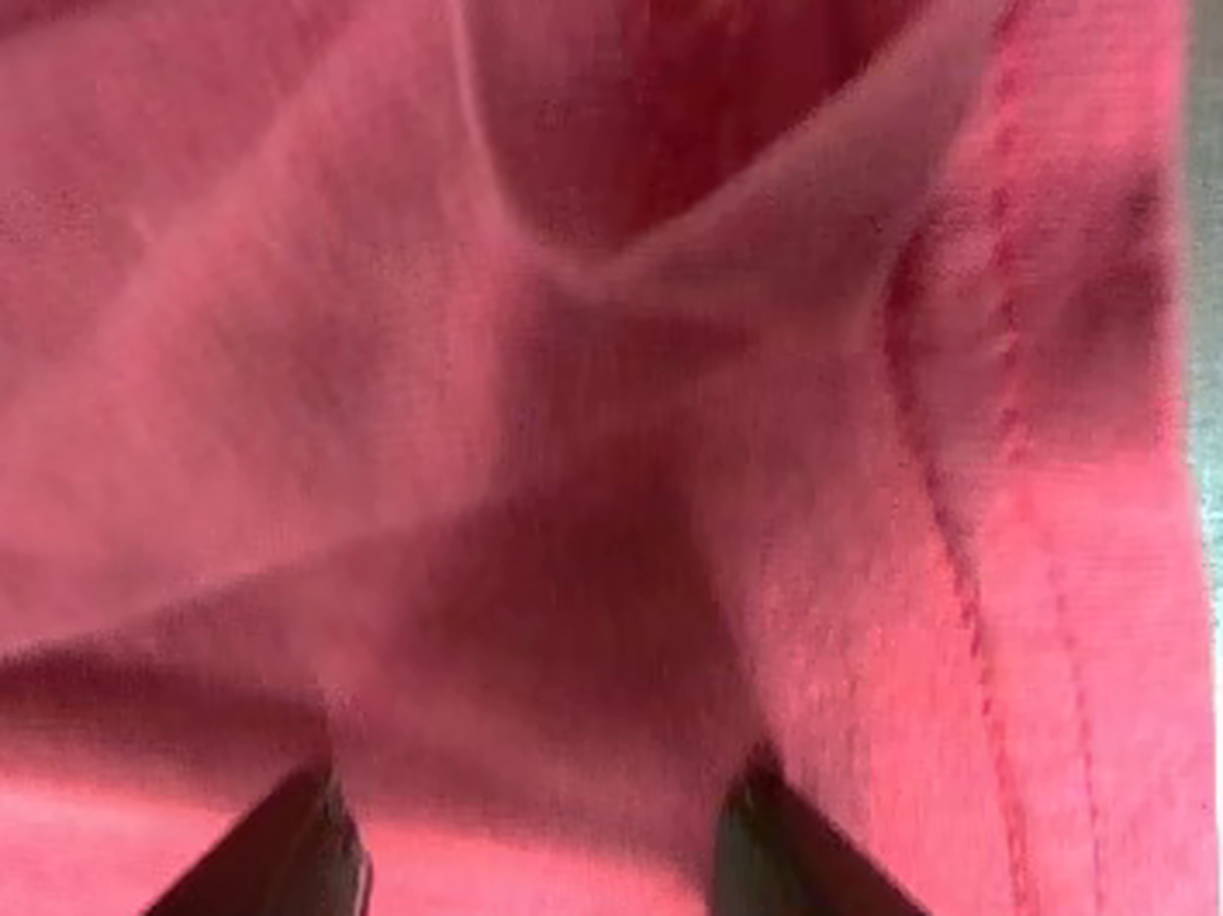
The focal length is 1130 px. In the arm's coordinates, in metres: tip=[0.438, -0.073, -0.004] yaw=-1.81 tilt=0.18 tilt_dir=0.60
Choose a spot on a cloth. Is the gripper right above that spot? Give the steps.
Cloth: at (288, 278)
Spot straight below the gripper: (535, 788)
Error right in the picture ≈ -0.020 m
Error up in the picture ≈ 0.045 m
Picture right, in the arm's axes = (cos(yaw), sin(yaw)) = (cos(-1.81), sin(-1.81)) = (-0.237, -0.972)
Picture up, in the arm's axes = (-sin(yaw), cos(yaw)) = (0.972, -0.237)
Move = error right * picture right + error up * picture up = -0.020 * (-0.237, -0.972) + 0.045 * (0.972, -0.237) = (0.048, 0.009) m
New position = tip + move = (0.438, -0.073) + (0.048, 0.009) = (0.486, -0.064) m
Length of the move = sqrt(0.048^2 + 0.009^2) = 0.049 m
Lined up (within 0.02 m)? 0.049 >= 0.02, so no
